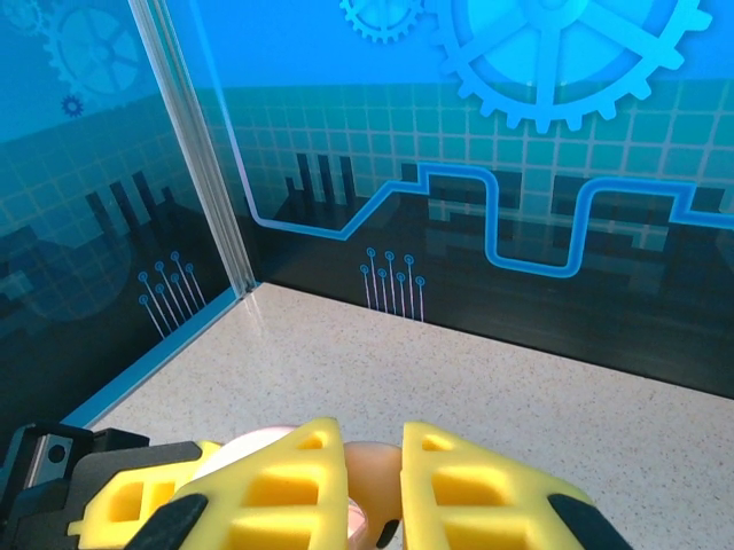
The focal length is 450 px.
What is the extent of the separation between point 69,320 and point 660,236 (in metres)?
0.860

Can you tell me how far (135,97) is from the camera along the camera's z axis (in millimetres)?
741

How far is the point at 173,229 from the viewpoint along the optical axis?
85.1 centimetres

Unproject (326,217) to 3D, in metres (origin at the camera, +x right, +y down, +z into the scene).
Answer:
(-0.075, -0.111, 0.798)

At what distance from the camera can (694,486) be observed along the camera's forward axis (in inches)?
20.03

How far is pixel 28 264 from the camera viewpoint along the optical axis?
653 millimetres

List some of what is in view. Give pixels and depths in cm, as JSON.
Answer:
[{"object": "case lid", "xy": [244, 444], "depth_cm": 11.3}, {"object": "pale pinkish earbud", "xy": [371, 472], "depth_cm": 8.9}]

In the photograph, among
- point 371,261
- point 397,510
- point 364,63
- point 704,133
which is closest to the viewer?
point 397,510

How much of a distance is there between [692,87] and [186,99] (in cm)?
74.7

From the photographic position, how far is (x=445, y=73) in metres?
0.563

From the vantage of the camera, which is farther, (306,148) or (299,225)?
(299,225)

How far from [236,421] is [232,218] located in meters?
0.432

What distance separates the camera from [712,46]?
42.3cm

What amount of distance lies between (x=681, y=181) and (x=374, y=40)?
0.408m

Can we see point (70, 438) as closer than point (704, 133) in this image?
Yes

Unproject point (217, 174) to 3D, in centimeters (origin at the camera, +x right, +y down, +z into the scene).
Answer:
(-29.5, -20.5, 87.4)

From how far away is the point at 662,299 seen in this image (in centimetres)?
57.5

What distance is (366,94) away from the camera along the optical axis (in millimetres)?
634
